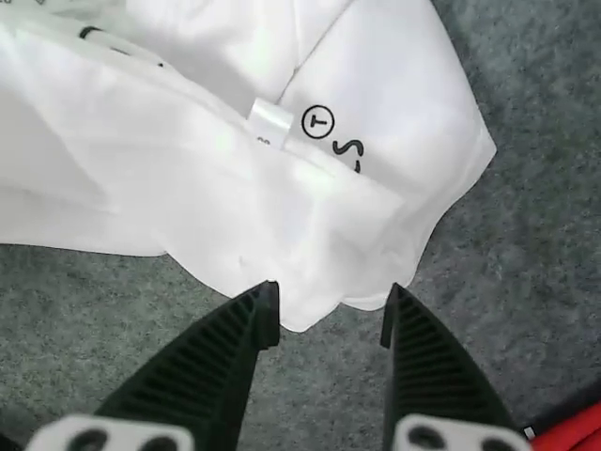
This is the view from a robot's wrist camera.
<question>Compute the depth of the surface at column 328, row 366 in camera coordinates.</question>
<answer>The surface at column 328, row 366 sits about 24.5 cm away.</answer>
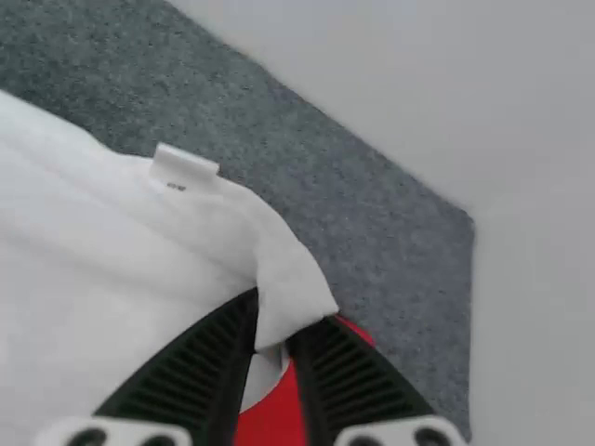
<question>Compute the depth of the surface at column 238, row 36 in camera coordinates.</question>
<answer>The surface at column 238, row 36 sits about 46.9 cm away.</answer>
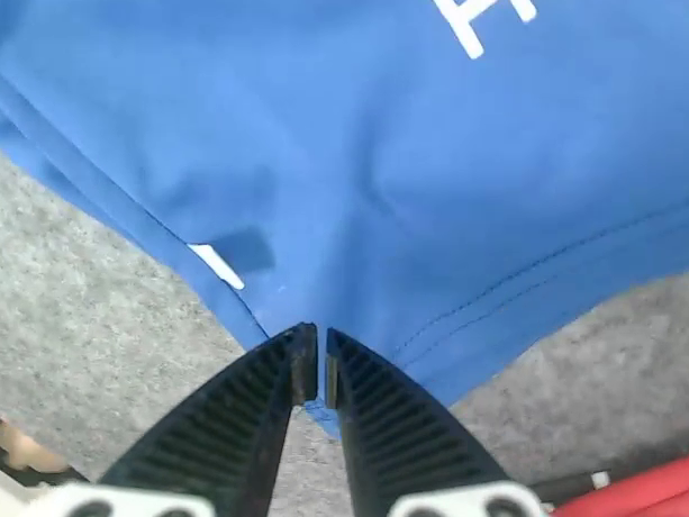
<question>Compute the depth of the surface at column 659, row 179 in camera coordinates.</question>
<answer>The surface at column 659, row 179 sits about 13.9 cm away.</answer>
